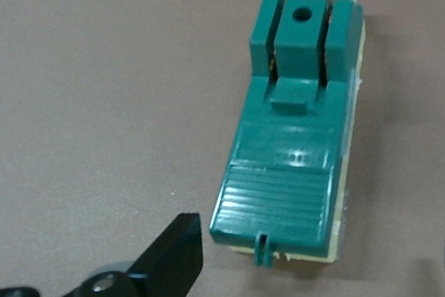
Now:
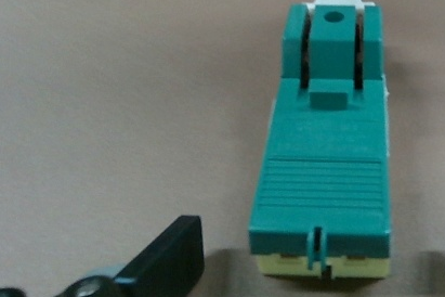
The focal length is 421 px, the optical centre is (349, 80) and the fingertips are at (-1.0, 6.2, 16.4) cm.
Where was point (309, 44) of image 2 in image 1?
[274, 48]
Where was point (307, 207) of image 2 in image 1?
[257, 215]
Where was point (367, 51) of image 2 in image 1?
[329, 56]
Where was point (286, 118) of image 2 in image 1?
[250, 122]
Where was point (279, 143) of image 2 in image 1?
[242, 149]
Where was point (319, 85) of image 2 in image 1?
[286, 85]
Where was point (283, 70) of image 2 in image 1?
[253, 69]
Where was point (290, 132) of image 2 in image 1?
[252, 138]
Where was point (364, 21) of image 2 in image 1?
[330, 20]
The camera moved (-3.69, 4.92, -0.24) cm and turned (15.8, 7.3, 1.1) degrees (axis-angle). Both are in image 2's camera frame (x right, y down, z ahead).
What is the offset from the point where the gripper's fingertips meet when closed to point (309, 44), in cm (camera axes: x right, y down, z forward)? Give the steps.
Same point in image 1: (274, 48)
Lens distortion: small
With the camera's turn undone = (274, 48) rotated by (-15.8, -7.3, -1.1) degrees = (215, 168)
Shift in y = 168 - 44 = 124 px
Pixels from centre = 168 - 80 = 88 px
Depth = (focal length * move down - pixels from centre * move ahead) / shift = (421 * 4.92 - 88 * (-0.24)) / 124 = (2071.32 - (-21.12)) / 124 = 2092.44 / 124 = 16.9 cm
Right of the camera = (x - centre x) * depth / focal length = (309 - 349) * 16.9 / 421 = -1.6 cm
Down from the camera = (y - centre y) * depth / focal length = (44 - 80) * 16.9 / 421 = -1.4 cm
Offset = (right, down, depth) - fingertips = (-1.6, -1.4, 16.9) - (-1.0, 6.2, 16.4) = (-0.6, -7.6, 0.5) cm
If I closed now, would that point be between the fingertips? no
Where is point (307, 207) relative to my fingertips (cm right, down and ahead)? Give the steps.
Same point in image 1: (257, 215)
Lens distortion: small
With the camera's turn undone = (257, 215) rotated by (-15.8, -7.3, -1.1) degrees = (185, 372)
Shift in y = 372 - 207 = 165 px
Pixels from centre = 372 - 80 = 292 px
Depth = (focal length * move down - pixels from centre * move ahead) / shift = (421 * 4.92 - 292 * (-0.24)) / 165 = (2071.32 - (-70.08)) / 165 = 2141.4 / 165 = 13.0 cm
Right of the camera = (x - centre x) * depth / focal length = (307 - 349) * 13.0 / 421 = -1.3 cm
Down from the camera = (y - centre y) * depth / focal length = (207 - 80) * 13.0 / 421 = 3.9 cm
Offset = (right, down, depth) - fingertips = (-1.3, 3.9, 13.0) - (-1.0, 6.2, 16.4) = (-0.3, -2.3, -3.4) cm
If I closed now, would that point be between the fingertips? no
